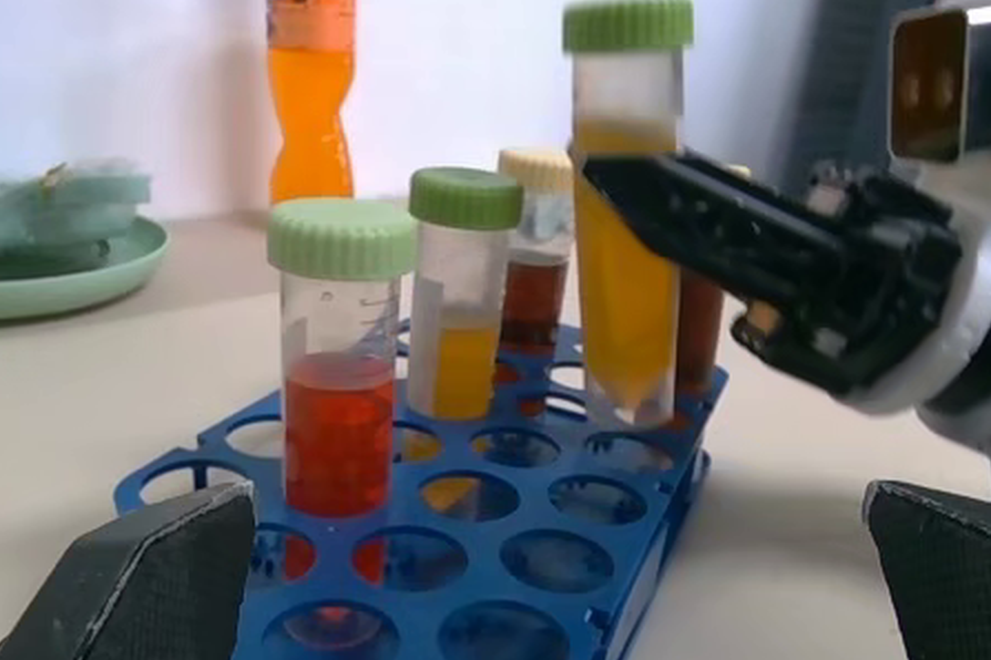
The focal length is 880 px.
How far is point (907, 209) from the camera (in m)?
0.24
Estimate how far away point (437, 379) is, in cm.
27.6
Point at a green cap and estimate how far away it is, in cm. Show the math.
Pixel: (344, 240)
Edges: (269, 239), (415, 239)
Size in pixels = 415 - 269 = 146 px
Physical size: about 3.2 cm
Depth = focal length * physical size / size in pixels = 880 * 3.2 / 146 = 19.3 cm
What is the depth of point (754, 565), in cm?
30.0
